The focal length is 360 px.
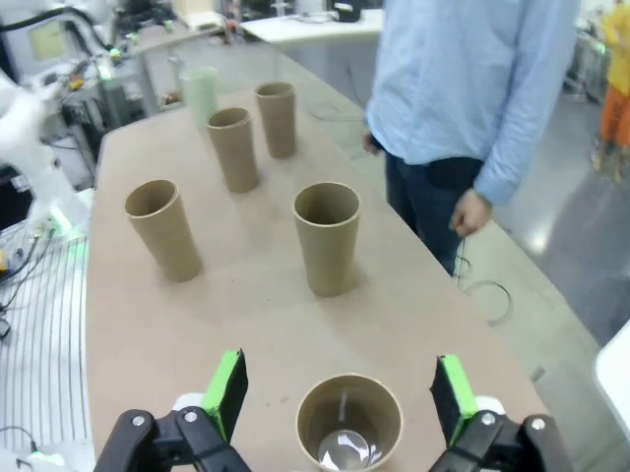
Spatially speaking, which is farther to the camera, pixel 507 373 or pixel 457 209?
pixel 457 209

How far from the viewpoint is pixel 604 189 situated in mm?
2135

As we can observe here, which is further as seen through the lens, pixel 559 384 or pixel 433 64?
pixel 559 384

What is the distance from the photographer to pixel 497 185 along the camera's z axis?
64.3 centimetres

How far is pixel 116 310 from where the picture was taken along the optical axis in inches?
21.05

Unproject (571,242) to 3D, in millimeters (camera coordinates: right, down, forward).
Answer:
(1581, -25, 1788)

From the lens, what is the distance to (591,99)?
10.588 feet

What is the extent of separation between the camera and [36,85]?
2.002m

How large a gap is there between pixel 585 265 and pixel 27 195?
137.43 inches

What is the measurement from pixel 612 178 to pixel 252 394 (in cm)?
328.6

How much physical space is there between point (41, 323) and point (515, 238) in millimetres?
2182

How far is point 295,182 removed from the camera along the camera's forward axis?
2.435ft

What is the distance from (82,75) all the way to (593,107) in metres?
5.395

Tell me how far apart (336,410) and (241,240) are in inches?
15.01

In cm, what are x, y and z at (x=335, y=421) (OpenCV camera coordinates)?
(2.2, 19.5, 36.1)

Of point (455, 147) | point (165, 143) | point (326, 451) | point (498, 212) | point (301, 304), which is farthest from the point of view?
point (498, 212)

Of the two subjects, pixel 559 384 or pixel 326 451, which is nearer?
pixel 326 451

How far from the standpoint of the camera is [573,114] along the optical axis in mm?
3016

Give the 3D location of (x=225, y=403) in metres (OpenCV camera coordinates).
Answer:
(-0.028, 0.050, 0.102)

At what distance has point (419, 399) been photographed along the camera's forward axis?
42.2 cm

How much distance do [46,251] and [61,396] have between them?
48.8 centimetres

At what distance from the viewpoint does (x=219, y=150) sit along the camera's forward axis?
2.144 feet

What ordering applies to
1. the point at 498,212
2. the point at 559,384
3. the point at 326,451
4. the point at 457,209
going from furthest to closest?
the point at 498,212 > the point at 559,384 > the point at 457,209 > the point at 326,451
